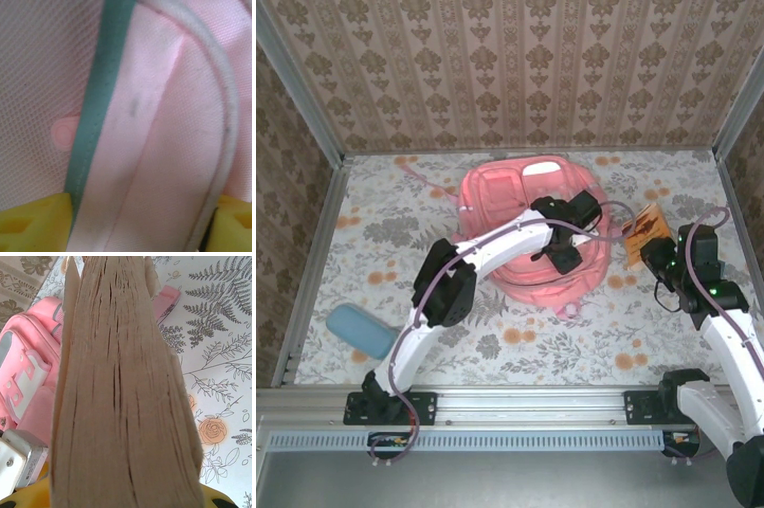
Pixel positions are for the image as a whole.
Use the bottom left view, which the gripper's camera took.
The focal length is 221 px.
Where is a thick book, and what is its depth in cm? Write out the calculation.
Pixel: (119, 397)
Opposite edges: (56, 390), (185, 390)
Size in pixels = 185 - 56 = 129 px
Physical size ≈ 4.4 cm
Distance from the camera = focal length × physical size / size in pixels = 221 × 4.4 / 129 = 7.5 cm
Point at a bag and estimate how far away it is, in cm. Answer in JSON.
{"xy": [13, 374], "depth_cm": 38.7}
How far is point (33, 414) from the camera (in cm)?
32.2
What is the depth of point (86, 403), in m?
0.072
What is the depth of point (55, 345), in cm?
33.5
